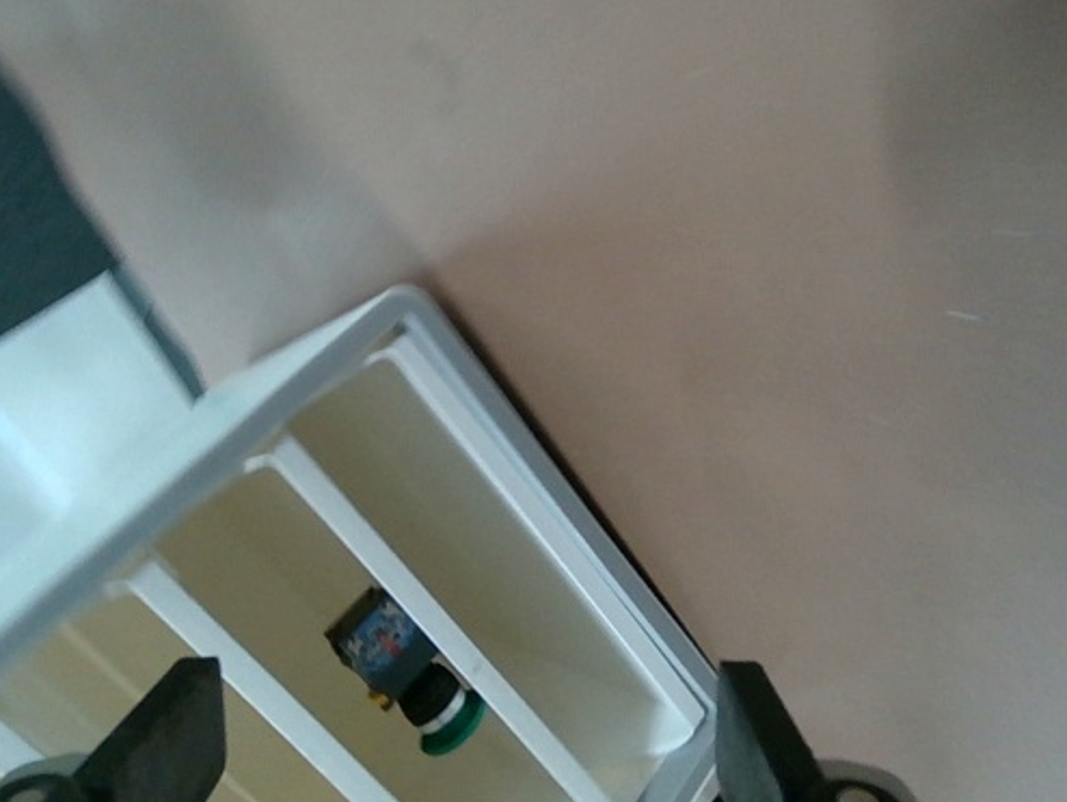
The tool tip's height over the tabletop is 136 mm.
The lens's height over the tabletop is 166 mm.
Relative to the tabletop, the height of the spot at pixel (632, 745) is 42 mm.
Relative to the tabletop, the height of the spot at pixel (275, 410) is 88 mm.
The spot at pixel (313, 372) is 67 mm above the tabletop.
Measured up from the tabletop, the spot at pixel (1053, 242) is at 0 mm.
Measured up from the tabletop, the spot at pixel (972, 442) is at 0 mm.
